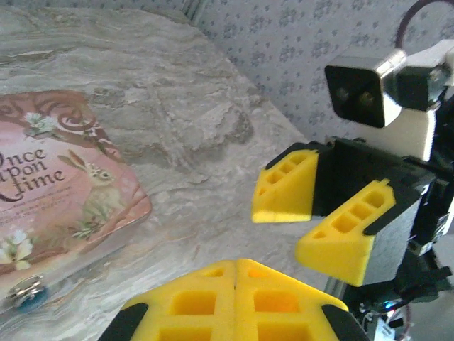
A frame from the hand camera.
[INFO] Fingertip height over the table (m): 0.261
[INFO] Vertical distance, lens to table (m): 0.341
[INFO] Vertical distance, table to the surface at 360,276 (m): 0.248
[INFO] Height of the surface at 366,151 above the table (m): 0.270
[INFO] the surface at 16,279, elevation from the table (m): 0.085
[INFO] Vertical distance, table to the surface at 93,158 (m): 0.085
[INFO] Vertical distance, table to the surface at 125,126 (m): 0.000
